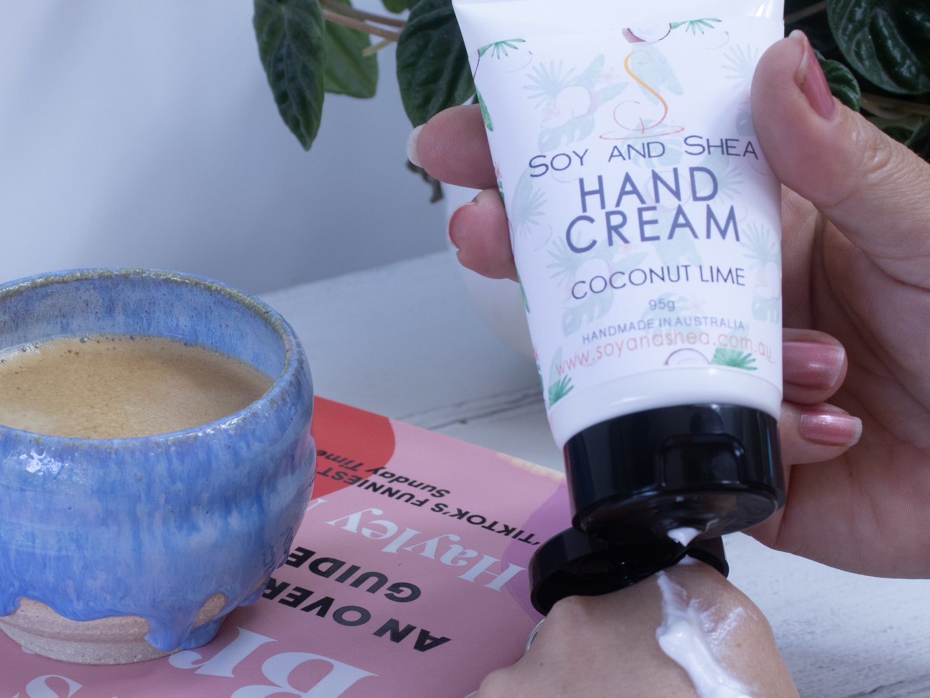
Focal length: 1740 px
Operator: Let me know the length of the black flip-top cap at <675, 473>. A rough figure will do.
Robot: 35 mm
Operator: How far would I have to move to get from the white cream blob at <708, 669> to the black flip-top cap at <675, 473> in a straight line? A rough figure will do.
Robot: 54 mm
